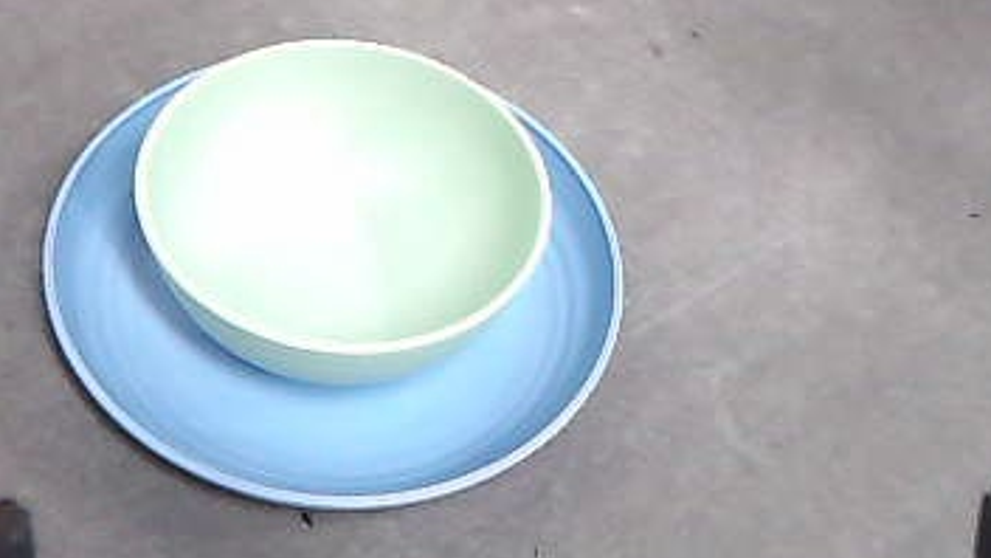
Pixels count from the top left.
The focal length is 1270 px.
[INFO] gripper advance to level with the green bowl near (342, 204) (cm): 34.9
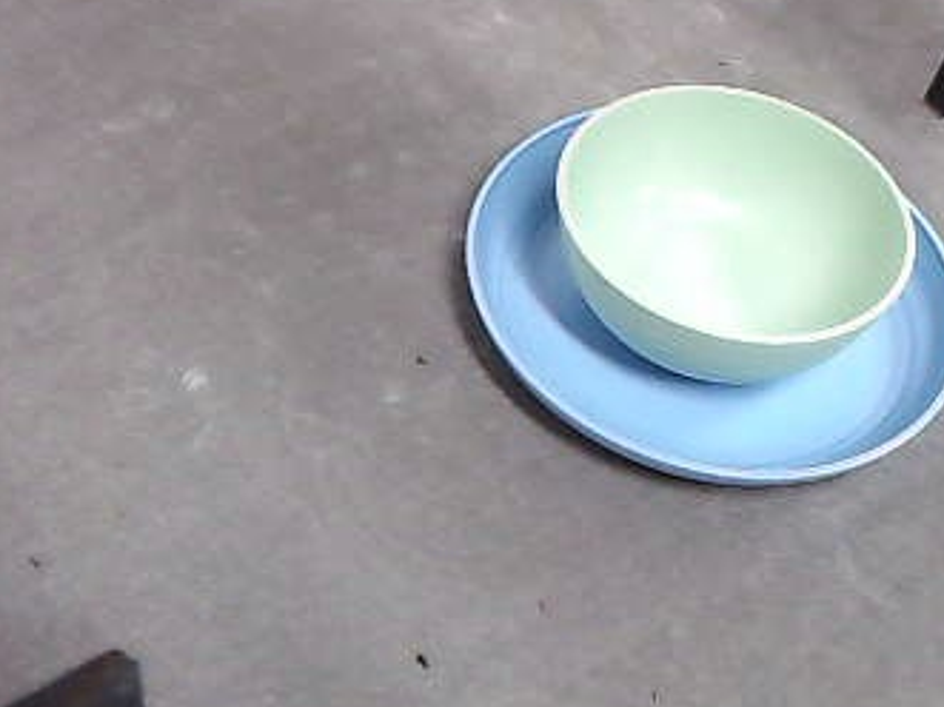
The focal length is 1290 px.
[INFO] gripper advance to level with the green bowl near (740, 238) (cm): 43.2
